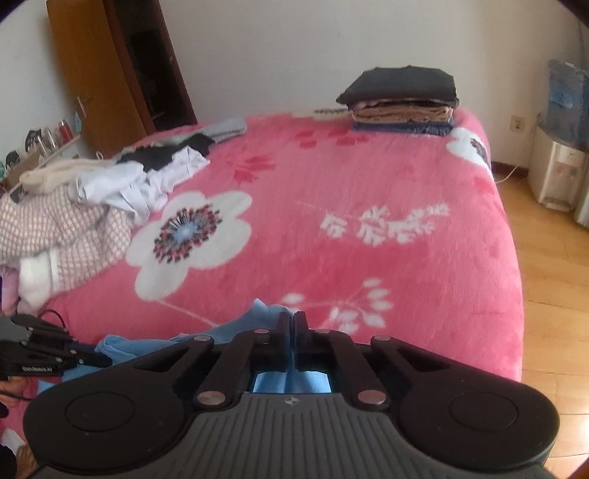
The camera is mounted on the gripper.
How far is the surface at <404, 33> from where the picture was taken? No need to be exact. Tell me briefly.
The camera is 94 cm from the surface at <404, 33>.
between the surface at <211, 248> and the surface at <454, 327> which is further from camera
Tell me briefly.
The surface at <211, 248> is further.
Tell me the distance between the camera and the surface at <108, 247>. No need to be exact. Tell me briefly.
Estimated at 40 cm.
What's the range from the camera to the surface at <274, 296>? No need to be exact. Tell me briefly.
It's 29 cm away.
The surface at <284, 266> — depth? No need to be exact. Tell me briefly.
It's 32 cm away.
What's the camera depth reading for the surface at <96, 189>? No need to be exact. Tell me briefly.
Looks like 35 cm.
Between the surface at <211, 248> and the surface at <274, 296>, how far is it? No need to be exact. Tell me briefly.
Roughly 14 cm in a straight line.
